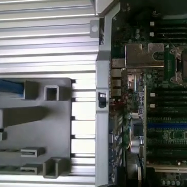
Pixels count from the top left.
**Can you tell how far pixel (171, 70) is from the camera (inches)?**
approx. 15.0 inches

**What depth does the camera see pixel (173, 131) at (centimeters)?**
approx. 37.6 centimeters

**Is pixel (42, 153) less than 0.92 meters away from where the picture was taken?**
yep

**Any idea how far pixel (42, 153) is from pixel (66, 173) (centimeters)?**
approx. 6.7 centimeters

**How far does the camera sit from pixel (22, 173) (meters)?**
approx. 0.433 meters

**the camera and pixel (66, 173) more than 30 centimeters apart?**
yep

